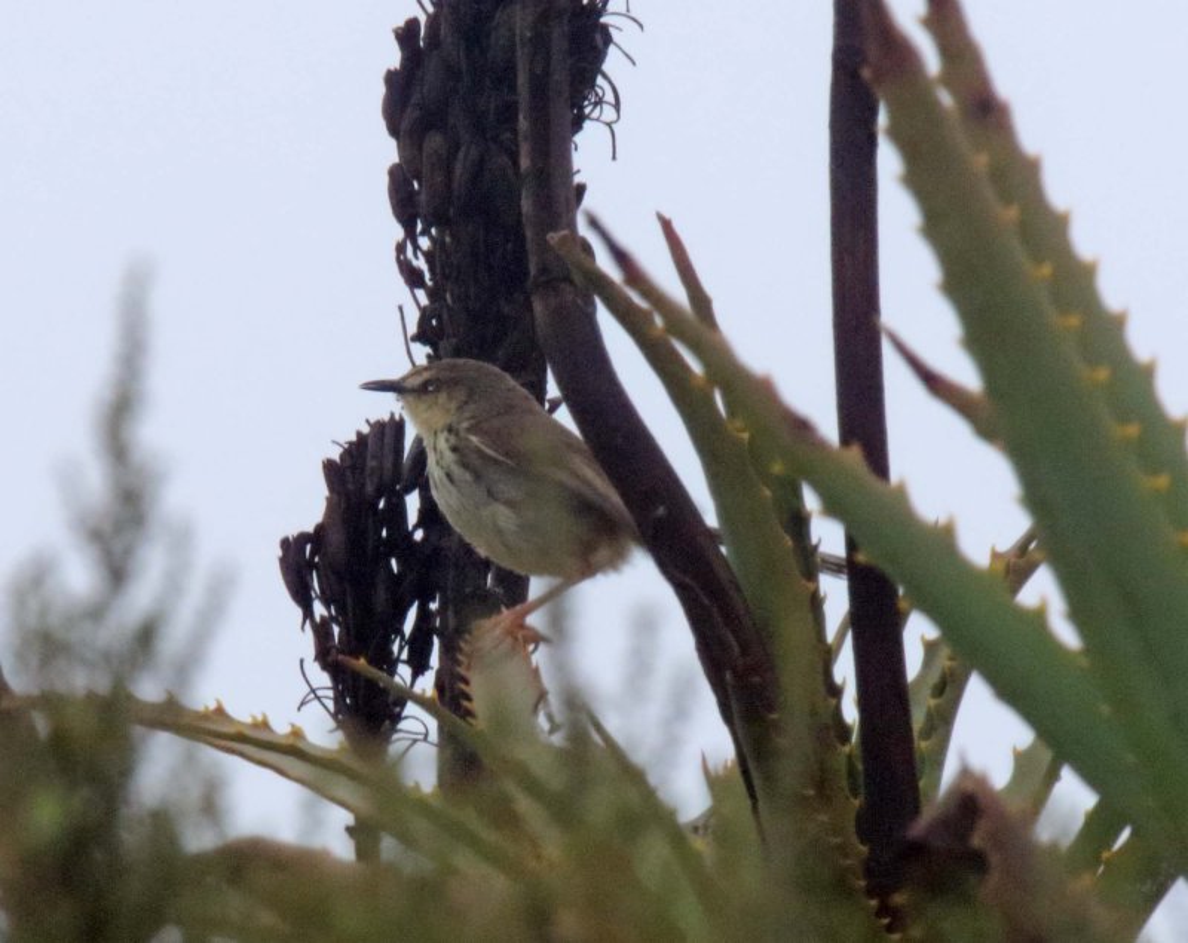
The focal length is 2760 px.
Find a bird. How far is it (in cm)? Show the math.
Position in the image: (513, 477)
Opposite edges: (415, 367), (599, 572)
Size in pixels = sqrt((599 - 415)^2 + (572 - 367)^2) = 275 px
True size: about 7.2 cm
Distance = focal length * true size / size in pixels = 2760 * 7.2 / 275 = 72.3 cm
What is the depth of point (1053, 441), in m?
0.32
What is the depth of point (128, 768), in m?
0.28
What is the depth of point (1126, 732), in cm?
32.5
